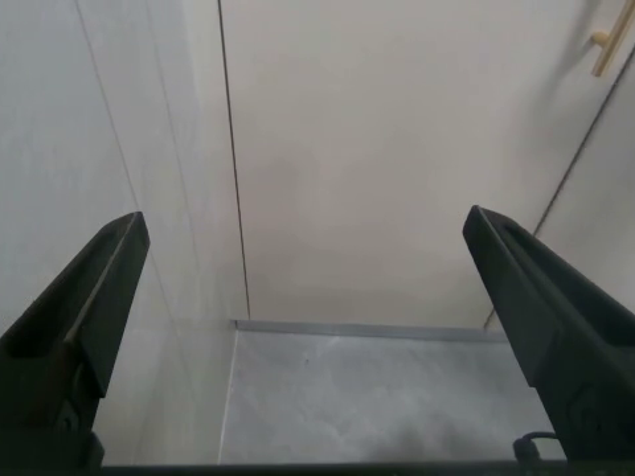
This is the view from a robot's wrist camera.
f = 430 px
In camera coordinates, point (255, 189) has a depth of 0.538 metres.
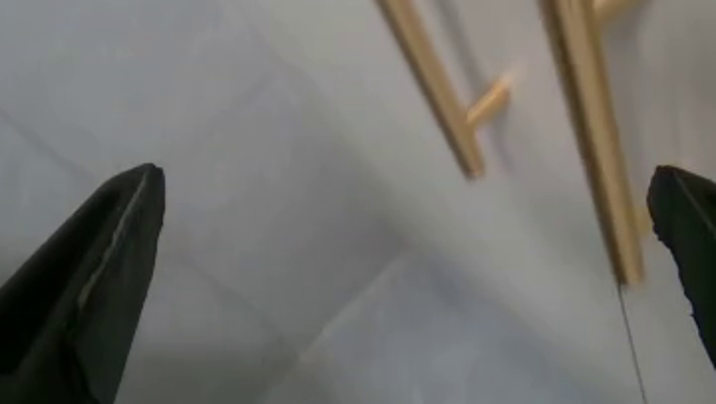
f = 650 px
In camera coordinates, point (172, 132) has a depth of 0.647 metres.
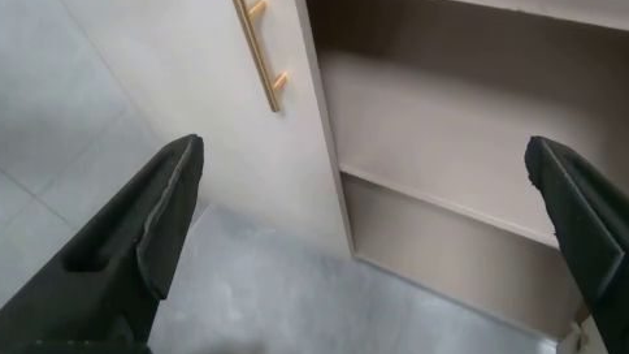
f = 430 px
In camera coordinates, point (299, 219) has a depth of 0.817 metres.
